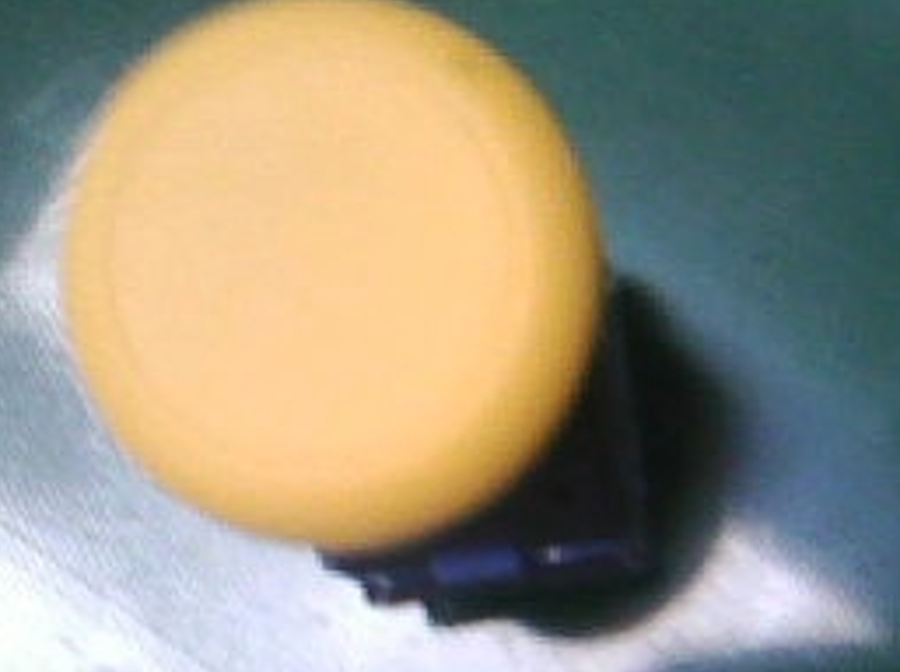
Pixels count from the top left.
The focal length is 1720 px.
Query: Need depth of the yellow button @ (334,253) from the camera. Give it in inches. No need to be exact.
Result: 5
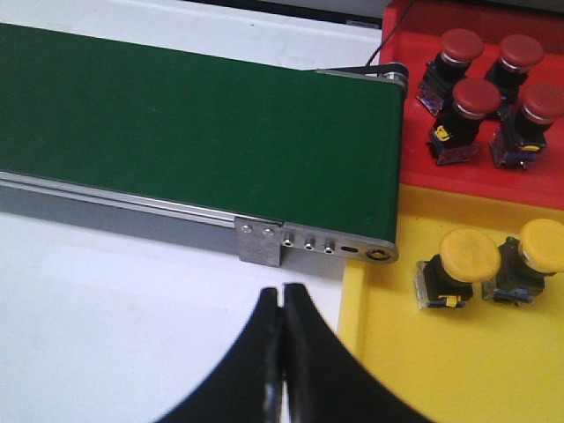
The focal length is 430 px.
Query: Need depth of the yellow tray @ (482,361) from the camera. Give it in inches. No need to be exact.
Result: 12
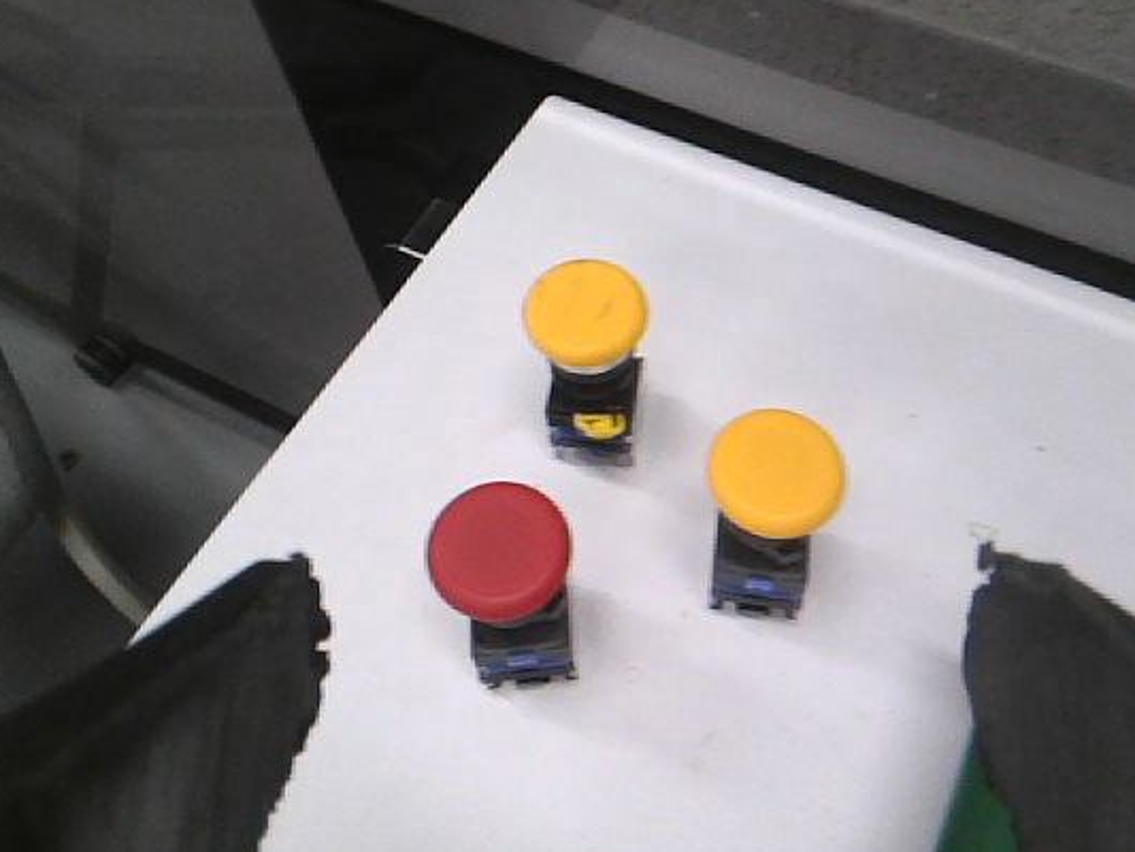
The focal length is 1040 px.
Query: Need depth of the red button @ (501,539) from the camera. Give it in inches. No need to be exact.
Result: 11
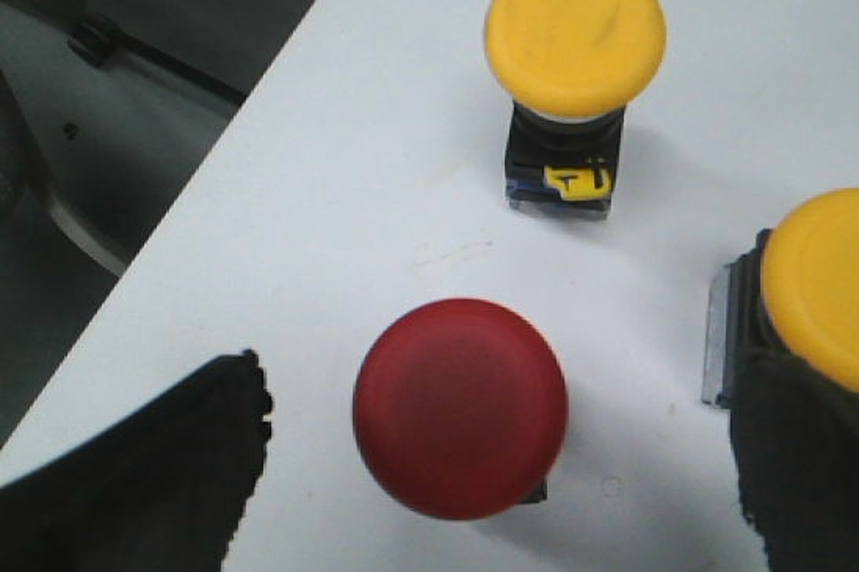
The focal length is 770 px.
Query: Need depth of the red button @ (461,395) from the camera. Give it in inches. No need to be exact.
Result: 5
